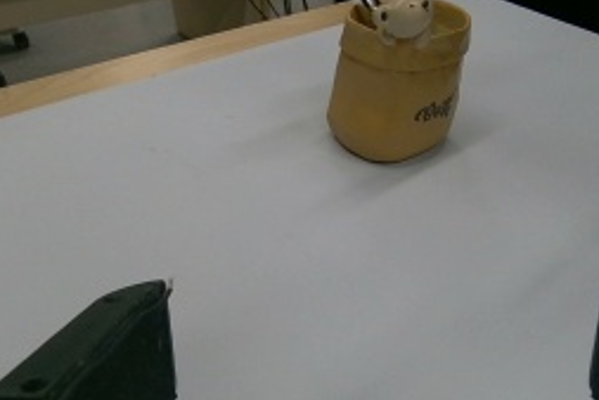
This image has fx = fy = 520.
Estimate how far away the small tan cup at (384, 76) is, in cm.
31.7
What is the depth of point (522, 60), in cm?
45.2
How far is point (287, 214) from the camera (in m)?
0.29
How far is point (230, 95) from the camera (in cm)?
38.5
